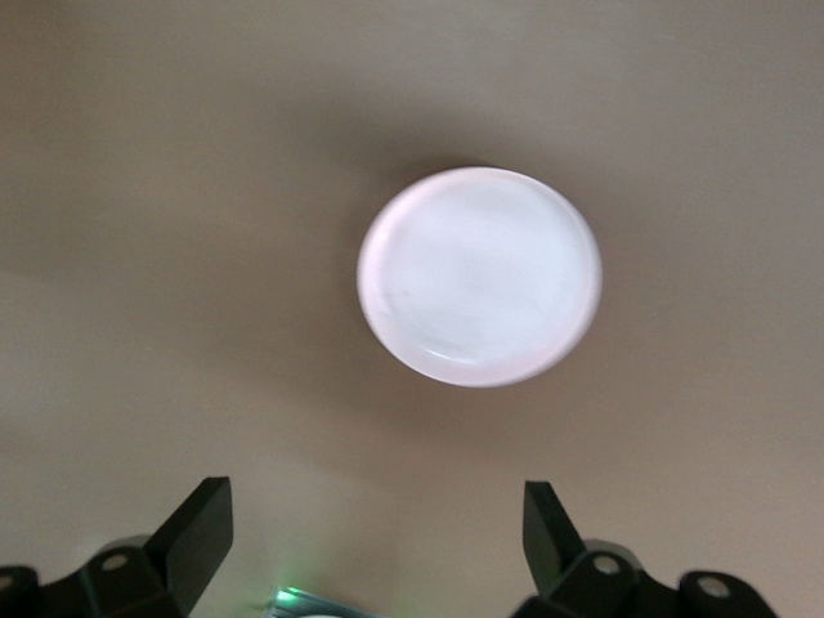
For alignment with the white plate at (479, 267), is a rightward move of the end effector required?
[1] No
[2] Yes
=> [2] Yes
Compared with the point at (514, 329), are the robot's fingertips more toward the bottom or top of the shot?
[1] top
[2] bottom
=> [2] bottom
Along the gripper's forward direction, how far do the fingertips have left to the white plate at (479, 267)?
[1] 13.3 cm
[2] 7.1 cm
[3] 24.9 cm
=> [3] 24.9 cm
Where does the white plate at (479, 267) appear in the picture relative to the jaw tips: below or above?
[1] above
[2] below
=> [1] above
